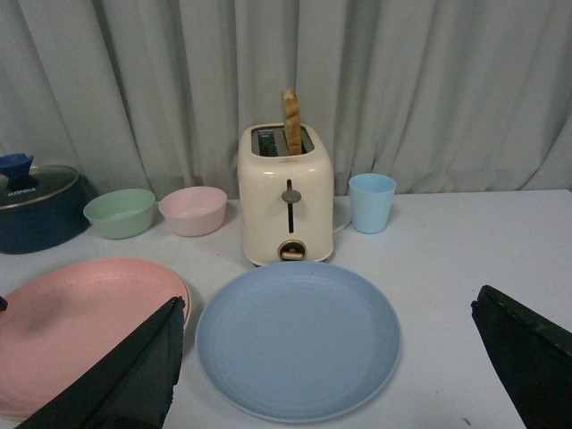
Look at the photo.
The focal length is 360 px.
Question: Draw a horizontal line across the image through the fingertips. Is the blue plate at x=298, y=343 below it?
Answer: Yes.

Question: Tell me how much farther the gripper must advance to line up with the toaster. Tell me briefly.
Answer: About 332 millimetres, forward only.

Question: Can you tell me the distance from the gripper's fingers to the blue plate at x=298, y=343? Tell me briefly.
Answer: Close to 324 millimetres.

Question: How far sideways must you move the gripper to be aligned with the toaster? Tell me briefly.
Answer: Roughly 11 millimetres to the left.

